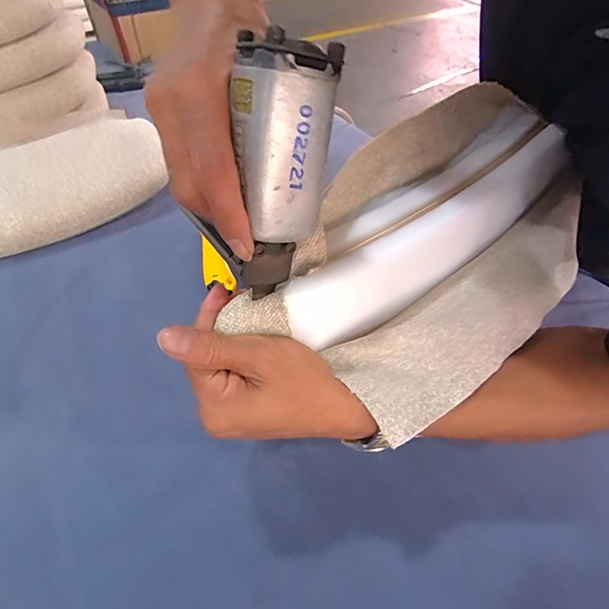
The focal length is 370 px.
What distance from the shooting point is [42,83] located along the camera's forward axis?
1.861 feet

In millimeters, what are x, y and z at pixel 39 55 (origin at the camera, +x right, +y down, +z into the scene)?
(-393, -370, 545)

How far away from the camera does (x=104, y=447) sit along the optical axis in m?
0.354

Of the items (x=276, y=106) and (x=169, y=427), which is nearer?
(x=276, y=106)

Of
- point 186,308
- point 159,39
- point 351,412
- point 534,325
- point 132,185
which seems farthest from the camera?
point 159,39

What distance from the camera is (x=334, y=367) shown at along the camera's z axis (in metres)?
0.257

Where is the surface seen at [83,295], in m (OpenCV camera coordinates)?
(-0.286, -0.012, 0.474)

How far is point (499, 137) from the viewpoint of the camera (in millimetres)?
325

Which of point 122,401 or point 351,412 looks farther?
point 122,401

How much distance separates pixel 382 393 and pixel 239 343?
9.7cm

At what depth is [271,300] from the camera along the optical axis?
0.228m

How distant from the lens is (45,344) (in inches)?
16.95

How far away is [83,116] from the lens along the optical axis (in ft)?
1.992

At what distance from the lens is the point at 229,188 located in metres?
0.178

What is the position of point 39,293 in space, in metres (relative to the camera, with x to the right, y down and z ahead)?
(-0.342, -0.014, 0.475)

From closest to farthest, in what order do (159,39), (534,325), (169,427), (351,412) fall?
1. (351,412)
2. (534,325)
3. (169,427)
4. (159,39)

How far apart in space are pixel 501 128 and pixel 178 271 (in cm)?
40.0

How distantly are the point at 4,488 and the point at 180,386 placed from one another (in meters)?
0.165

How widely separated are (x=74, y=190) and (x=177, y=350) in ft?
1.362

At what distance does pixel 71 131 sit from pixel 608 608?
0.872 m

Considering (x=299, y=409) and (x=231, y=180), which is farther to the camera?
(x=299, y=409)

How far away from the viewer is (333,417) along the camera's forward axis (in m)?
0.228

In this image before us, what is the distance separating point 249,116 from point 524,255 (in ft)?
0.823
